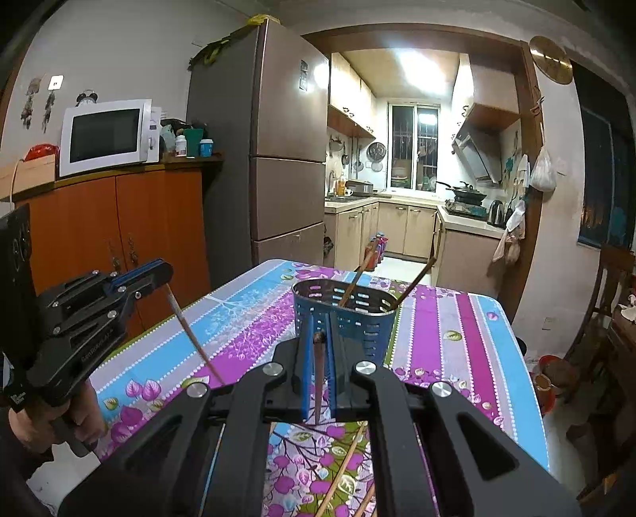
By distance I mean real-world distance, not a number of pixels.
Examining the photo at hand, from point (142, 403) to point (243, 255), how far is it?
83.5 cm

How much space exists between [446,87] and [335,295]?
316.2 cm

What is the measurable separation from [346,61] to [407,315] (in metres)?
2.534

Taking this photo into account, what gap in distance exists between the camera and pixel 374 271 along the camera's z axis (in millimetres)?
2740

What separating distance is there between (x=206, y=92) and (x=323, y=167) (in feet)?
2.583

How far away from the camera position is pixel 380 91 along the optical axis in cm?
268.6

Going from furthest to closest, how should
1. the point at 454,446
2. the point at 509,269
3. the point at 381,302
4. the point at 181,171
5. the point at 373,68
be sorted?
the point at 373,68, the point at 509,269, the point at 181,171, the point at 381,302, the point at 454,446

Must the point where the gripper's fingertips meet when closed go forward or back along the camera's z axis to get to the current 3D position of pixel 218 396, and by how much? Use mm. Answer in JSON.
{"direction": "back", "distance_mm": 65}

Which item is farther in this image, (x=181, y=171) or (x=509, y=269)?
(x=509, y=269)

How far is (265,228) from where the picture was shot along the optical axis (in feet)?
3.289

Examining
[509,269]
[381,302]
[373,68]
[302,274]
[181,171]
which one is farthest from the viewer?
[373,68]

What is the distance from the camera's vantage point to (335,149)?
2.836 metres

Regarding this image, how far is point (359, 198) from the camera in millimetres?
2796

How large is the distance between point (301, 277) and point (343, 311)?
422 millimetres

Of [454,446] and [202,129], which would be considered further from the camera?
[202,129]

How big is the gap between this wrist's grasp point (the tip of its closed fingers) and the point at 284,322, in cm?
39.1

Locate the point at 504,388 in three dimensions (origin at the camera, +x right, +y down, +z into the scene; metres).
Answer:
(0.319, 0.216, 0.287)

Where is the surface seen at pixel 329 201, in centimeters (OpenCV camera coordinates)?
(10.0, -59.1, 227.9)

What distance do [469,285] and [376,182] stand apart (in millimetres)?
2292

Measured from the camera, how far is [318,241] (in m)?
1.415

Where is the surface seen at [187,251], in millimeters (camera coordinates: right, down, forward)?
(-566, -48, 945)

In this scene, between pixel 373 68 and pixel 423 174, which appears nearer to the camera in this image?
pixel 373 68

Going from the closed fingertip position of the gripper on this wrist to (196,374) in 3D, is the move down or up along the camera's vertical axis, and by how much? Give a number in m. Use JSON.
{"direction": "down", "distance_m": 0.149}

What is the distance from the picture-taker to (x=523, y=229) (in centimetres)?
105.0

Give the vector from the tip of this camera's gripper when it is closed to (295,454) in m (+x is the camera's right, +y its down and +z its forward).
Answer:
(-0.029, 0.194, 0.098)

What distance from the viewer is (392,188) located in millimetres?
3402

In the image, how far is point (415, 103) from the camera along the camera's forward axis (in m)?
2.785
